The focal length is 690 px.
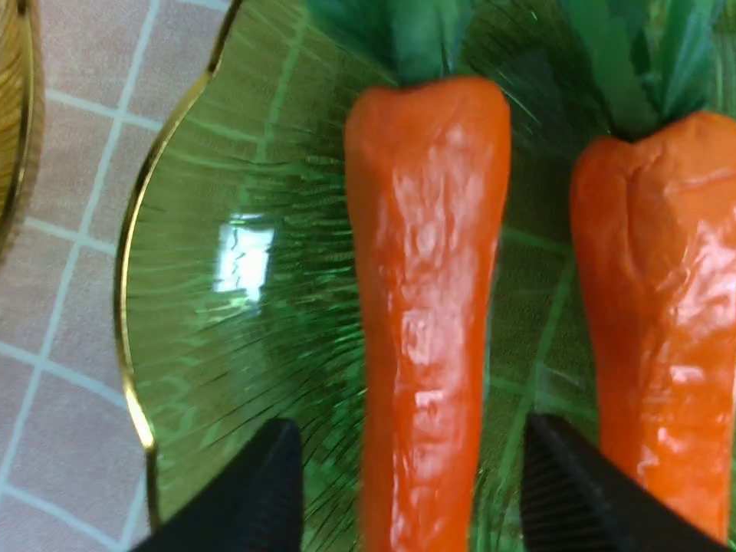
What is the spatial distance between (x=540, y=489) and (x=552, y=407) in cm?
8.2

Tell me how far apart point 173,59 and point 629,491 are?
174mm

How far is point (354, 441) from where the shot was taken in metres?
0.19

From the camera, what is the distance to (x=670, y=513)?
81mm

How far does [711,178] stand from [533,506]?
3.03 inches

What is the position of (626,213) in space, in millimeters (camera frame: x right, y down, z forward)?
(54, -13, 146)

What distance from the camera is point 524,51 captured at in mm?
180

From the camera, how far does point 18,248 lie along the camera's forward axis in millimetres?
213

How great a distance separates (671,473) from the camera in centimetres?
14.4

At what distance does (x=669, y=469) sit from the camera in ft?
0.47

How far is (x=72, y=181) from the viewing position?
0.21 m

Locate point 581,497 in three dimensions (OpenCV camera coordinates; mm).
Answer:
(27, 28, 86)

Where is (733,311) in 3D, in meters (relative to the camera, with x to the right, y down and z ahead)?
(0.074, 0.007, 0.140)

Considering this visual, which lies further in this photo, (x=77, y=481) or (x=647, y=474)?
(x=77, y=481)

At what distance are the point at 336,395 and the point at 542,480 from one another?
0.302 feet

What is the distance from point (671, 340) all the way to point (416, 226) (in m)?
0.06

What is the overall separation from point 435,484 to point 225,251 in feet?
0.27

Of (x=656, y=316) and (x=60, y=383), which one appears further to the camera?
(x=60, y=383)

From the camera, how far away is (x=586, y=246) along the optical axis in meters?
0.16

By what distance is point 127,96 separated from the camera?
20.8 cm
